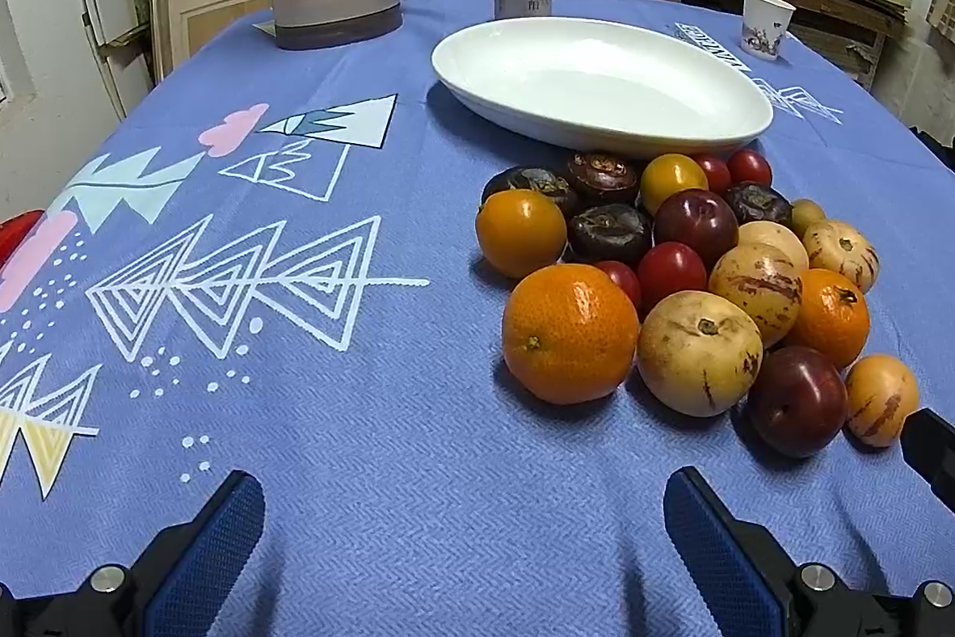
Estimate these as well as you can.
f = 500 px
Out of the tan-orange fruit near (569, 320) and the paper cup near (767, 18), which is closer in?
the tan-orange fruit

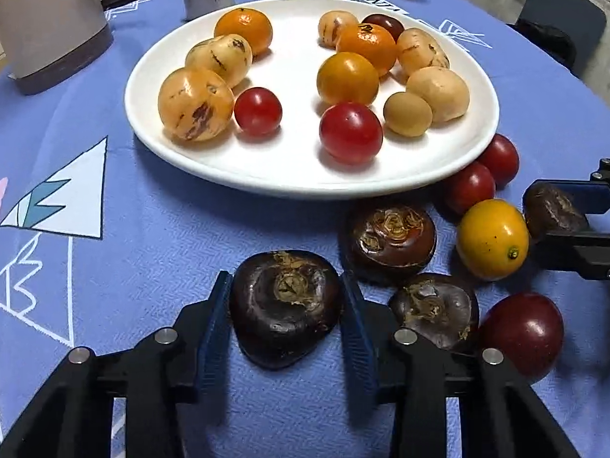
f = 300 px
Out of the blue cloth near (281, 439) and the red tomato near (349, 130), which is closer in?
the blue cloth

